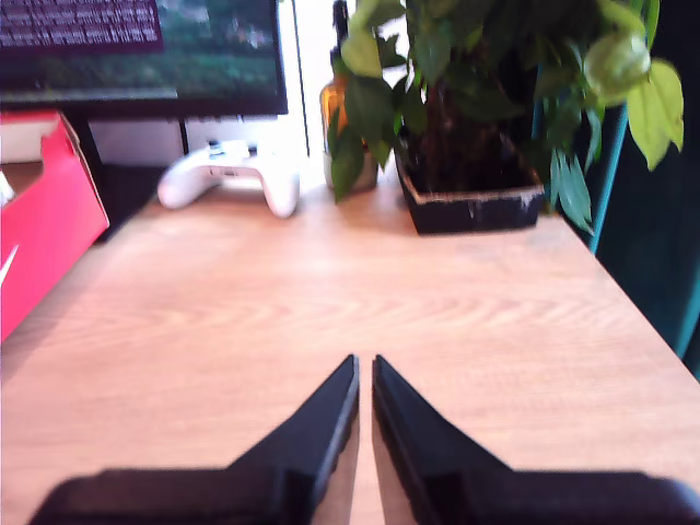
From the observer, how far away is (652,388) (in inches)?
12.12

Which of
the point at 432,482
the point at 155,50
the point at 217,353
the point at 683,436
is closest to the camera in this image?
the point at 432,482

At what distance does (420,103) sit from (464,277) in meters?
0.164

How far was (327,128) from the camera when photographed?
1.701 ft

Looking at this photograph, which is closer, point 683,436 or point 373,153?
point 683,436

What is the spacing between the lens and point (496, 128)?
0.490 m

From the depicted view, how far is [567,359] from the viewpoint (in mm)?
332

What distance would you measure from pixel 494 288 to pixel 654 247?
0.331 metres

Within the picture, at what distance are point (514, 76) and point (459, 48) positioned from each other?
8.7cm

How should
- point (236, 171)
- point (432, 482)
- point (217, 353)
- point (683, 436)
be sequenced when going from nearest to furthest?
1. point (432, 482)
2. point (683, 436)
3. point (217, 353)
4. point (236, 171)

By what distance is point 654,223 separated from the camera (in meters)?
0.598

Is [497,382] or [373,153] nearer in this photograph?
[497,382]

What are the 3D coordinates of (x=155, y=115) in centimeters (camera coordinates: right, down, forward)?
(-18.2, -13.4, 45.4)

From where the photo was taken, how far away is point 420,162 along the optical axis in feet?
1.640

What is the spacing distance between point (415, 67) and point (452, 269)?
177mm

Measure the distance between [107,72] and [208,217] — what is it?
161 mm

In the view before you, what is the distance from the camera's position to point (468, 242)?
463 millimetres

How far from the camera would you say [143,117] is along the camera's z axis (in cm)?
45.6

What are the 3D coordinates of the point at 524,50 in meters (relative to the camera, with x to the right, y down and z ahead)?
(0.138, -0.175, 0.412)

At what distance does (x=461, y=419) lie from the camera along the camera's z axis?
29.4cm

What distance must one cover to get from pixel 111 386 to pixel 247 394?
9.3 centimetres

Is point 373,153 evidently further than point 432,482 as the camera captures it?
Yes

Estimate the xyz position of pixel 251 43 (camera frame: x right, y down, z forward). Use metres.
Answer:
(-0.088, -0.184, 0.418)
